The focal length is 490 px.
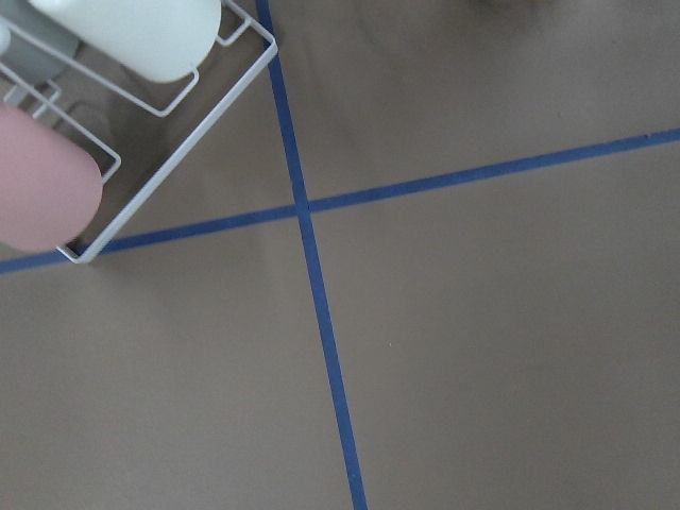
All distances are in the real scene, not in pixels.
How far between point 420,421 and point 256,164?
23.5cm

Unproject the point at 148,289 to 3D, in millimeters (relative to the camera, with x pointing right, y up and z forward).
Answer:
(-152, -25, 391)

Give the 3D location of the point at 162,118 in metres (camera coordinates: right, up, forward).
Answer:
(-0.143, 0.112, 0.397)

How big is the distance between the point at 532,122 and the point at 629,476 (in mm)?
274

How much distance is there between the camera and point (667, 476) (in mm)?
360

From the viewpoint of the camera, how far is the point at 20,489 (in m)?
0.386

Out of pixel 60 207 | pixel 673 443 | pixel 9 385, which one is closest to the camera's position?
pixel 60 207

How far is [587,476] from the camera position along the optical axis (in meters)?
0.364

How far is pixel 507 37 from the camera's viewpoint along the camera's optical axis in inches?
15.21

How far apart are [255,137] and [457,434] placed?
0.277 metres

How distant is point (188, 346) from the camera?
38.6cm

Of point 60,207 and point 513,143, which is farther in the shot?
point 513,143

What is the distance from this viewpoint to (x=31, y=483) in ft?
1.267

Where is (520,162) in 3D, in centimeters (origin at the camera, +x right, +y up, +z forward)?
(13.8, 7.4, 38.0)

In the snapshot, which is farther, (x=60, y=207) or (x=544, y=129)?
(x=544, y=129)

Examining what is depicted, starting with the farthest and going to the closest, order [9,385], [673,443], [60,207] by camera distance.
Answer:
[9,385], [673,443], [60,207]

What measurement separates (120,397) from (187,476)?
80 millimetres

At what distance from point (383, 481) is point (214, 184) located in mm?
264

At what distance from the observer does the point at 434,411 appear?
14.68 inches

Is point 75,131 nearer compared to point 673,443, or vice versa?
point 673,443

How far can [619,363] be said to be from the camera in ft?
1.204

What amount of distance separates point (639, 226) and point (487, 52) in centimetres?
17.7

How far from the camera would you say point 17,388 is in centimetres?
39.2
